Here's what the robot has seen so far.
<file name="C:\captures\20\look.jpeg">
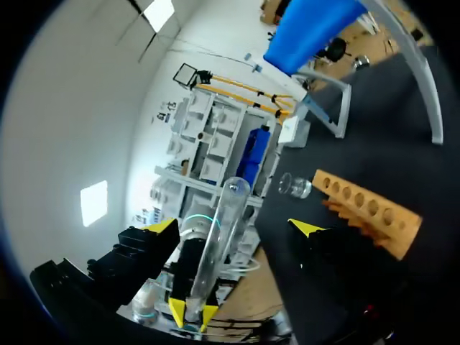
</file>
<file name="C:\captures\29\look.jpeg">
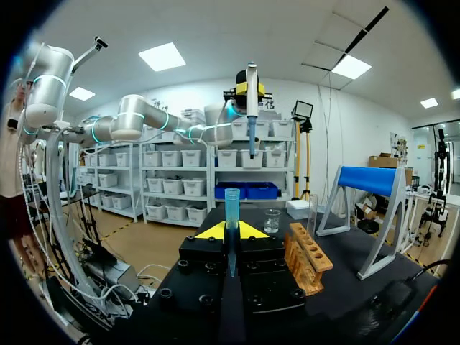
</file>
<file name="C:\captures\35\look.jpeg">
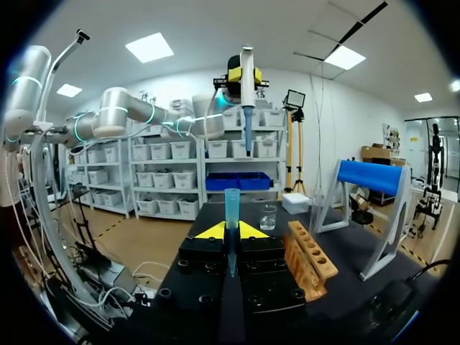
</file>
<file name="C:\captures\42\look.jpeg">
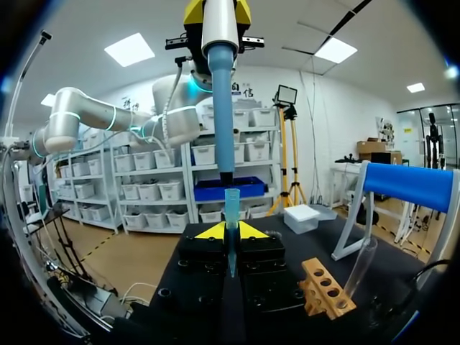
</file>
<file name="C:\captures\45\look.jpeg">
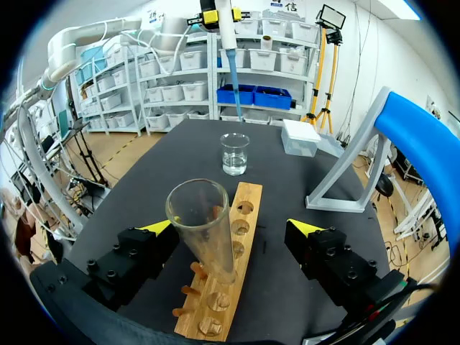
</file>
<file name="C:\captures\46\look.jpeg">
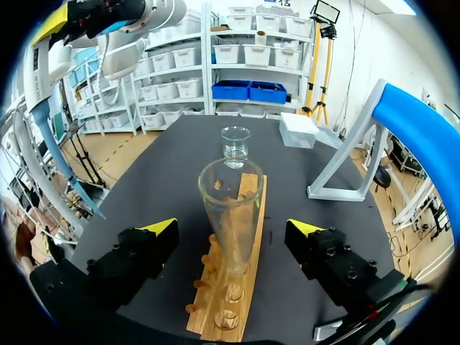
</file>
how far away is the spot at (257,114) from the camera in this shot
It's about 179 cm away.
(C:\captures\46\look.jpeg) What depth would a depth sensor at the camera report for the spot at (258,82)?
That's 188 cm.
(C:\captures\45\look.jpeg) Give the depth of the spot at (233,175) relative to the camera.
It's about 36 cm away.
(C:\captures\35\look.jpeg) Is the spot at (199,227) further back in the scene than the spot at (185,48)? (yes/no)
No
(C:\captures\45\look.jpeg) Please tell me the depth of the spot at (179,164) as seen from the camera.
Roughly 39 cm from the viewpoint.
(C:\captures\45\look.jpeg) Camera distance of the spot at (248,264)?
I'd estimate 20 cm.
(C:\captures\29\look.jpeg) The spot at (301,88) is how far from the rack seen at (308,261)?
Close to 301 cm.
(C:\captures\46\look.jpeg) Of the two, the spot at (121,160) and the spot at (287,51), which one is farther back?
The spot at (121,160) is the farther one.
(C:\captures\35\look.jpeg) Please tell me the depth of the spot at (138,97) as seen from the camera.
238 cm, roughly.
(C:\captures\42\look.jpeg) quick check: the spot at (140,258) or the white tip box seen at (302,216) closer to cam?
The white tip box seen at (302,216), I think.
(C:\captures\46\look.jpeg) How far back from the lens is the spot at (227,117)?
Roughly 62 cm from the viewpoint.
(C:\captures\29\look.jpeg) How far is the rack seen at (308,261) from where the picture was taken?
It's 26 cm away.
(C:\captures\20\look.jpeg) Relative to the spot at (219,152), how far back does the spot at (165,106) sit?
Around 41 cm deeper.
